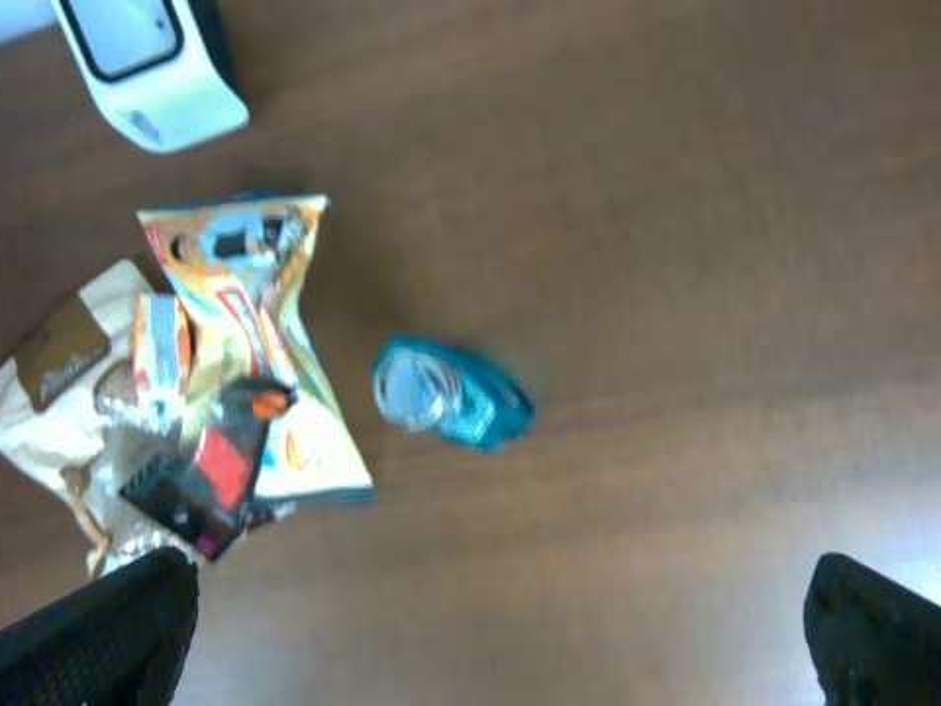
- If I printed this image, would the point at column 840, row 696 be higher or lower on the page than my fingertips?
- lower
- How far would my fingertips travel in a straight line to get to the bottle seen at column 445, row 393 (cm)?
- 17.5 centimeters
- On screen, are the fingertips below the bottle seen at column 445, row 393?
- yes
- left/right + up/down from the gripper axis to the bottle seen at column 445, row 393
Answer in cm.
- 2.3 centimeters to the left; 5.6 centimeters down
